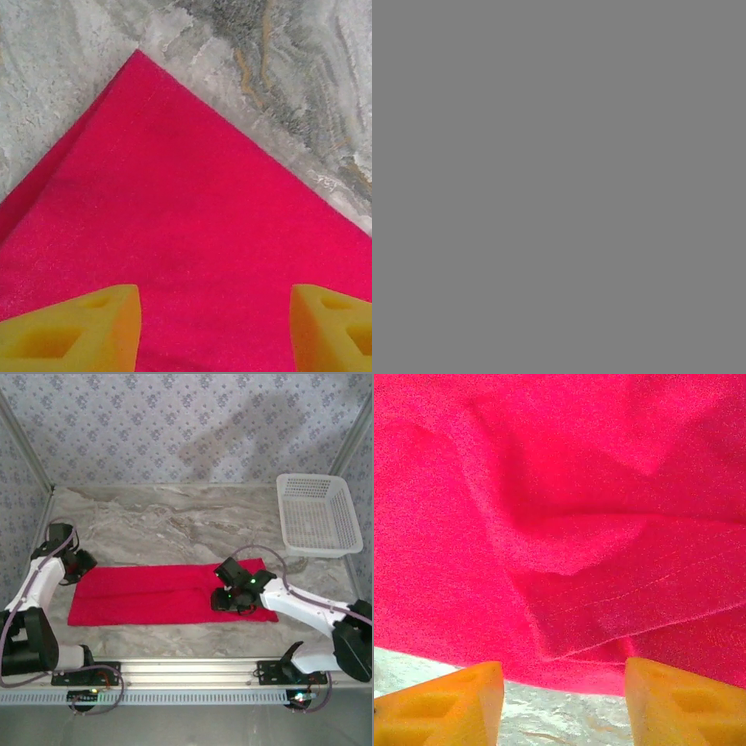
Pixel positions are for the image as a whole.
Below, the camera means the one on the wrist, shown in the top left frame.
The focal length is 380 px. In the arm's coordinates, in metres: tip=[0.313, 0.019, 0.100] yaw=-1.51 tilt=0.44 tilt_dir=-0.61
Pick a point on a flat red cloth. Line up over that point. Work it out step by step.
Flat red cloth: pixel (186, 240)
Spot straight below the gripper: (165, 223)
Offset right in the picture ≈ 0.009 m
Offset up in the picture ≈ -0.009 m
Picture right, in the arm's axes = (cos(yaw), sin(yaw)) = (cos(-1.51), sin(-1.51)) = (0.061, -0.998)
Picture up, in the arm's axes = (-sin(yaw), cos(yaw)) = (0.998, 0.061)
Move = offset right × picture right + offset up × picture up = 0.009 × (0.061, -0.998) + (-0.009) × (0.998, 0.061) = (-0.008, -0.010) m
New position = tip + move = (0.313, 0.019) + (-0.008, -0.010) = (0.305, 0.009) m
Distance to move = √((-0.008)² + (-0.010)²) = 0.013 m
Already lined up (within 0.02 m)? 0.013 < 0.02, so yes
